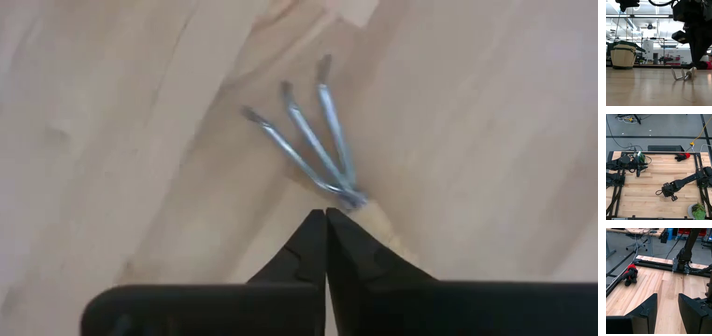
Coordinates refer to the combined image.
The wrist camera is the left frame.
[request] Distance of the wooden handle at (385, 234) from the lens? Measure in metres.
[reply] about 0.146 metres
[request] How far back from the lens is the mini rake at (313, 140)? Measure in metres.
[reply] about 0.145 metres
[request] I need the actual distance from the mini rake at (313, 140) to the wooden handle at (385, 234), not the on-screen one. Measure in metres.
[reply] about 0.057 metres
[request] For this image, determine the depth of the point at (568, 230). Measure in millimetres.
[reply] about 142 millimetres
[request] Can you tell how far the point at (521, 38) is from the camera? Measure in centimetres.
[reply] about 13.8 centimetres
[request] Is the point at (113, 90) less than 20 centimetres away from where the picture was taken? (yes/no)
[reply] yes
